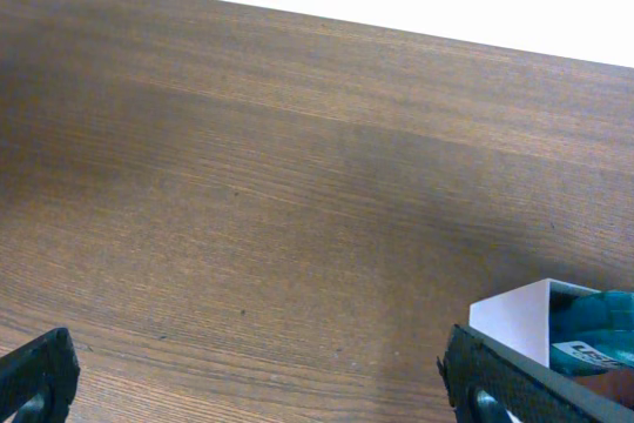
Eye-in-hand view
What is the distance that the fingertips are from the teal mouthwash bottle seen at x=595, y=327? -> 21.9 centimeters, roughly.
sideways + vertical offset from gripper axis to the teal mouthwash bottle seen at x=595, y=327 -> Shift 18.4 centimeters to the right and 7.7 centimeters down.
